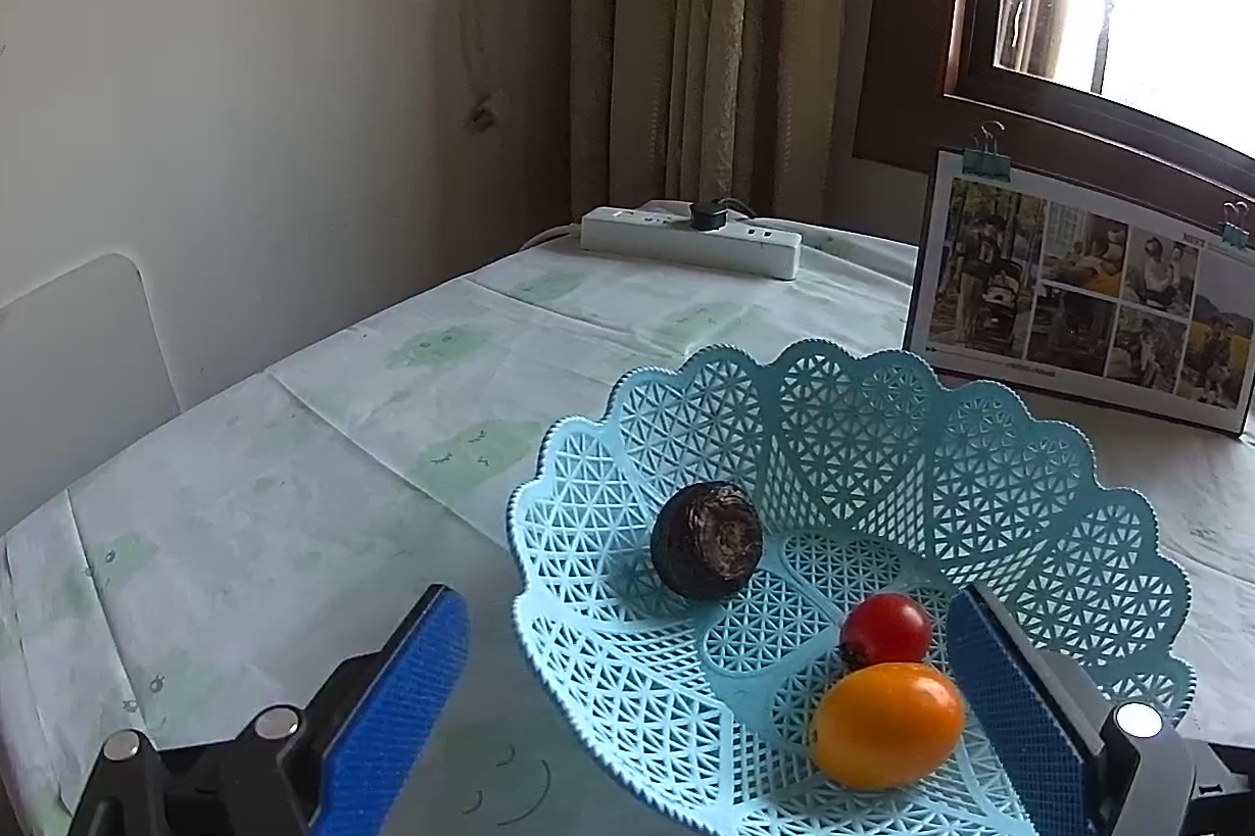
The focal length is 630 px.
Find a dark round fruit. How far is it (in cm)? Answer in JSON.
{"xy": [707, 540], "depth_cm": 20.2}
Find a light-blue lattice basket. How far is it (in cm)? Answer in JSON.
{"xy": [975, 466], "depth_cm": 24.7}
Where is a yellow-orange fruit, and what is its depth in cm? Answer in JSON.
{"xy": [888, 724], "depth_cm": 14.4}
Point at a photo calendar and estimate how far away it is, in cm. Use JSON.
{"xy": [1093, 303], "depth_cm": 35.5}
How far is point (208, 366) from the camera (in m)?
0.52
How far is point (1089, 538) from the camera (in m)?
0.20
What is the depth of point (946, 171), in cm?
35.2
